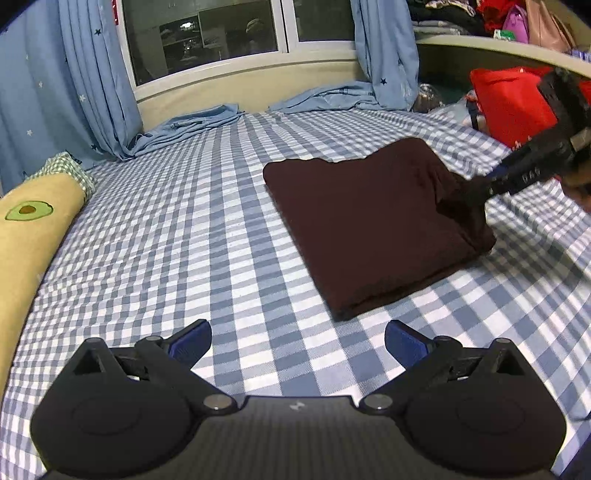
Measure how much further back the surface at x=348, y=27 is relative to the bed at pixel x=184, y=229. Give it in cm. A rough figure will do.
65 centimetres more distance.
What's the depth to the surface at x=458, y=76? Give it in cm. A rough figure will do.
Roughly 101 centimetres.
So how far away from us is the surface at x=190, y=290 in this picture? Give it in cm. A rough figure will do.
It's roughly 34 centimetres from the lens.
